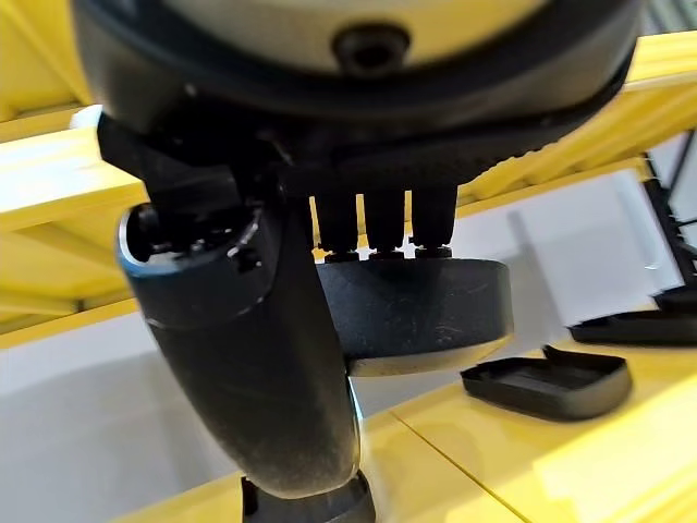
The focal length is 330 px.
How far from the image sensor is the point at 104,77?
0.051m

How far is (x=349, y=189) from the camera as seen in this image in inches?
2.98

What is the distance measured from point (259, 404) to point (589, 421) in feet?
1.472

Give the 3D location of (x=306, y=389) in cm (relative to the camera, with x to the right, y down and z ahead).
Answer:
(-0.9, 2.6, 7.4)

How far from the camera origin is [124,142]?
60 mm

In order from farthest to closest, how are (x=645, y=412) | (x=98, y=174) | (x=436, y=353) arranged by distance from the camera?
(x=645, y=412)
(x=98, y=174)
(x=436, y=353)

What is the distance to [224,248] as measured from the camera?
6.0 cm

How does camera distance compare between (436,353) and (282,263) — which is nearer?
(282,263)

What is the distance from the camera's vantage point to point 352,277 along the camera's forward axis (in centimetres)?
9.3

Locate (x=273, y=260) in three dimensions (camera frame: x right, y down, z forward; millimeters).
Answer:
(-15, -2, 64)

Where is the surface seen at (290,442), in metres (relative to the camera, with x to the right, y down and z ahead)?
(-0.014, 0.041, 0.080)

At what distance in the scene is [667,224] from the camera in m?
0.781

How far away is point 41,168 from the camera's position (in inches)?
9.22

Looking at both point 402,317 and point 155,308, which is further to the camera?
point 402,317

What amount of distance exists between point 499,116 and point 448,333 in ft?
0.183

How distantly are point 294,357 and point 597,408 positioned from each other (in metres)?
0.456

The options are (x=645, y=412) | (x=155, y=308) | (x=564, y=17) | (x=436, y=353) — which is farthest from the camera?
(x=645, y=412)

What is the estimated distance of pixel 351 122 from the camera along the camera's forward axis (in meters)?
0.053

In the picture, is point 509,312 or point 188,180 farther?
point 509,312

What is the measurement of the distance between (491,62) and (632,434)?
0.437 meters

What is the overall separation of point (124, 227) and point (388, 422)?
0.553m

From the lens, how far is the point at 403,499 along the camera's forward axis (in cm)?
34.5

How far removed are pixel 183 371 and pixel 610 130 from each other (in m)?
0.516
